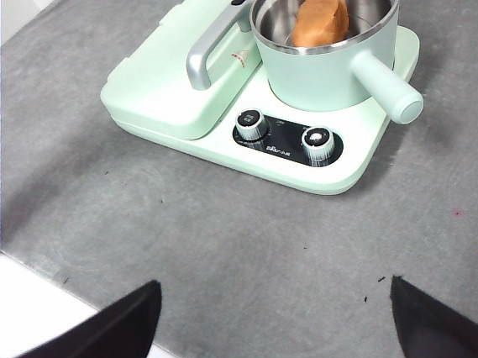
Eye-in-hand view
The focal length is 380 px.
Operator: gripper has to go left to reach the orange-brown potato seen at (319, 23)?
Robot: no
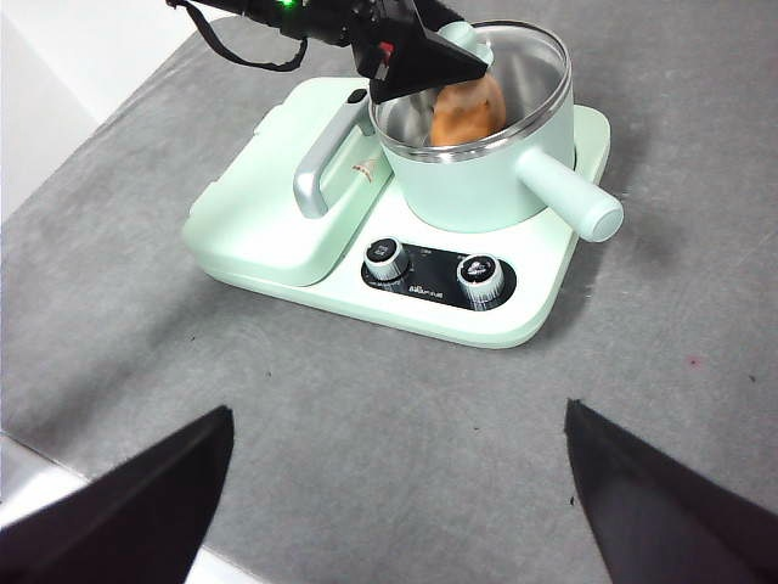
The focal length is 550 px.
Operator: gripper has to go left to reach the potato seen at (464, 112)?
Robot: no
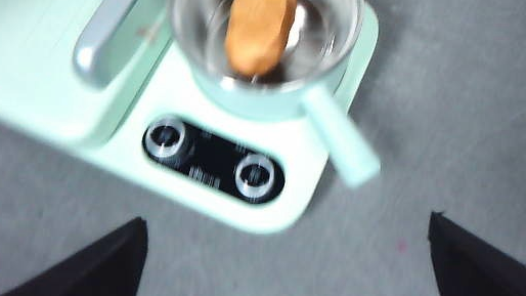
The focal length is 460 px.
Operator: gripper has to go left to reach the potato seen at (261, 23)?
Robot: yes
